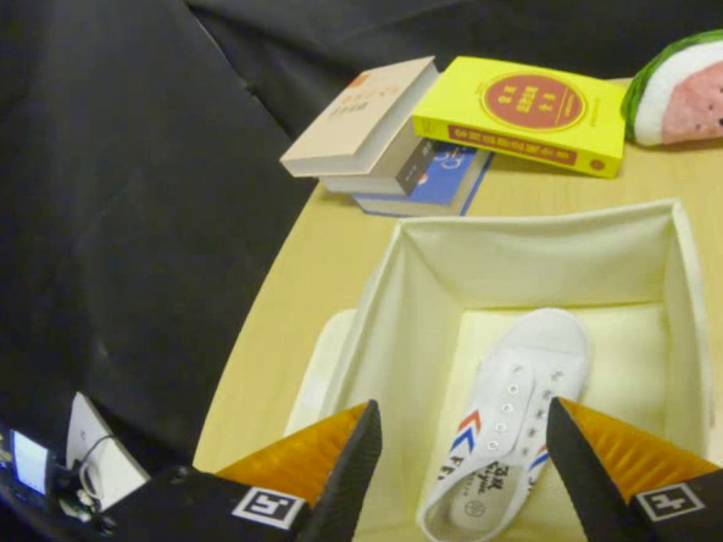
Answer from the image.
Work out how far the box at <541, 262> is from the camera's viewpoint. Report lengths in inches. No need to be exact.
10 in.
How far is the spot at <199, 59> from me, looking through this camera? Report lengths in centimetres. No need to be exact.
75 cm.
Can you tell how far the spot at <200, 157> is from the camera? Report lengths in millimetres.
827 mm.
